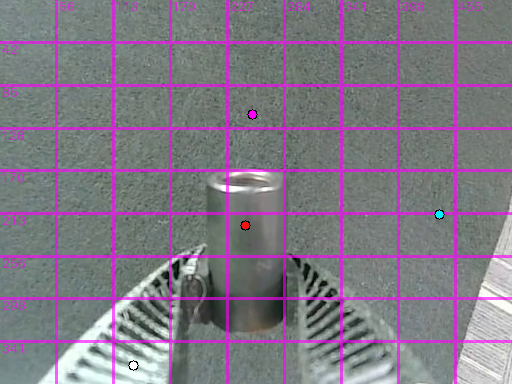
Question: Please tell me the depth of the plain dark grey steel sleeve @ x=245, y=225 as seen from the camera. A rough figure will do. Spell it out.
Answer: Twelve centimetres.

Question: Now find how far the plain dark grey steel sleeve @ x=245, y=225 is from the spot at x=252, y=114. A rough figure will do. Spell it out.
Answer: Twelve centimetres.

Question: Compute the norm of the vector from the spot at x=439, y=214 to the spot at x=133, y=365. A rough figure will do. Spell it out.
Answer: Seventeen centimetres.

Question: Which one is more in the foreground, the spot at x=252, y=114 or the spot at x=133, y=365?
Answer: The spot at x=133, y=365.

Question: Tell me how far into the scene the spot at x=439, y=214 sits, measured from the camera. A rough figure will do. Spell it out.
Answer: Twenty-two centimetres.

